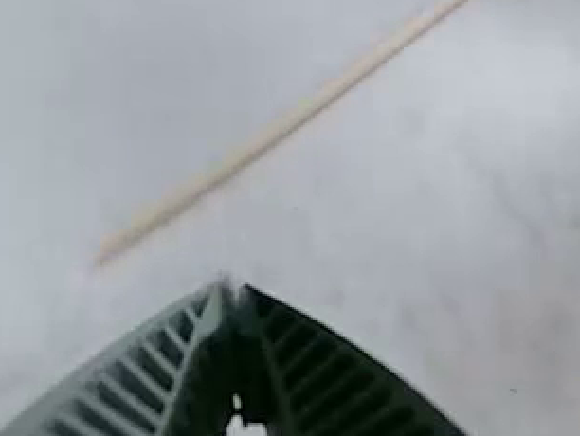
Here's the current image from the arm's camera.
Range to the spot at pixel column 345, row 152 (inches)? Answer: 10.3
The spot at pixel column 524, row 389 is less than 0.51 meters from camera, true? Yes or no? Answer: Yes.
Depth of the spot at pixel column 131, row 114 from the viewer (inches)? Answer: 11.2
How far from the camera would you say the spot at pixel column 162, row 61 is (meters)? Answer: 0.295
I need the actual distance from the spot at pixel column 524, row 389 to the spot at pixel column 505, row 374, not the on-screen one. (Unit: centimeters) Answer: 0.6
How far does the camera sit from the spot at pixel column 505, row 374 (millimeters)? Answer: 217
